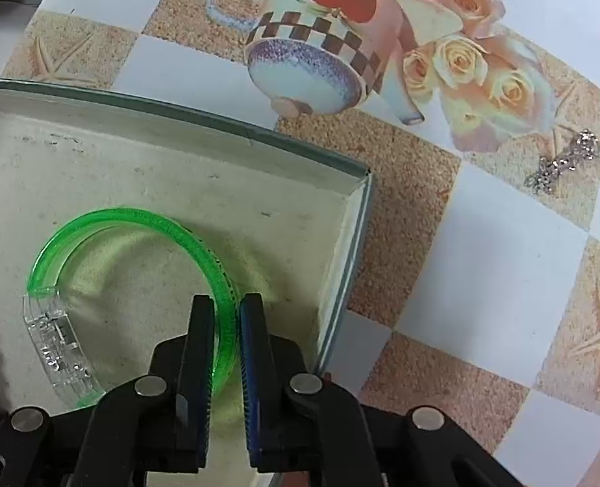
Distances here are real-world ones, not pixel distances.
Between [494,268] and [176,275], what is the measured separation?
0.111 meters

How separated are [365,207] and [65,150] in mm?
112

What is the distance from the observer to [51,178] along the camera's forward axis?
130mm

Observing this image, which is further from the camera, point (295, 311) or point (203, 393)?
point (295, 311)

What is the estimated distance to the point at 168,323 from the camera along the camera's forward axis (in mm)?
129

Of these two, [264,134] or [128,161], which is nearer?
[264,134]

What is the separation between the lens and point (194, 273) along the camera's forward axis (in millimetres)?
130

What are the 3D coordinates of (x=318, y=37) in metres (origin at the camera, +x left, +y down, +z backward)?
(-0.009, -0.075, -0.133)

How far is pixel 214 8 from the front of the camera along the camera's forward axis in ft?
0.439

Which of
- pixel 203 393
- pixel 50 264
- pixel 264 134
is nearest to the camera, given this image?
pixel 203 393

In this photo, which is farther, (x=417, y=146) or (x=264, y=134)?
(x=417, y=146)

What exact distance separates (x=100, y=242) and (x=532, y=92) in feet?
0.572

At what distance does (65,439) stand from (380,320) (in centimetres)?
10.2

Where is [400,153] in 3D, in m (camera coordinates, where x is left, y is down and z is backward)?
(-0.035, -0.030, -0.133)

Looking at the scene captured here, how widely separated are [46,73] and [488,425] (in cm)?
23.0

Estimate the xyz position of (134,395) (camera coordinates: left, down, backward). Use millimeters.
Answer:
(30, 30, -67)

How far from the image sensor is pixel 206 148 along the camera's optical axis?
0.404 ft

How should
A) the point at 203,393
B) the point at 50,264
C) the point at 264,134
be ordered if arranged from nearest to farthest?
1. the point at 203,393
2. the point at 264,134
3. the point at 50,264

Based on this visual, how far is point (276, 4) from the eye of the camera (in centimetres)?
13.4

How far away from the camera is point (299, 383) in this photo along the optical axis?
0.077 m

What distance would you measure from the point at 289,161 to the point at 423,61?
0.070 meters

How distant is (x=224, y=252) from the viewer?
13.0cm

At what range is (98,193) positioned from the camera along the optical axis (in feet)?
0.425
